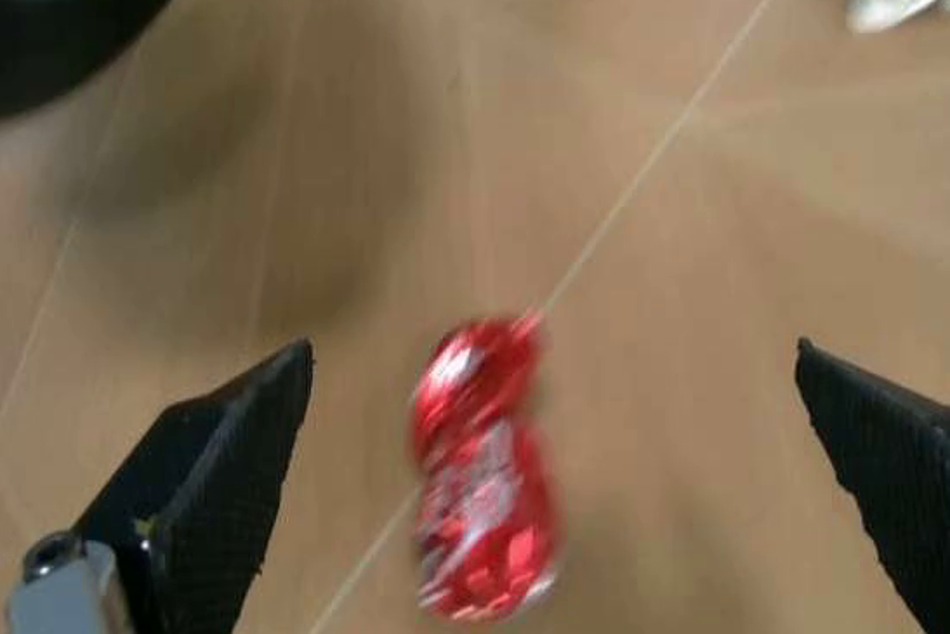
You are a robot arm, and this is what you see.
How wide is the crushed red can, for grasping purposes? I need it in mm. Number only. 53
Guess how far the crushed red can is from the lens. I need it in mm. Number only. 227
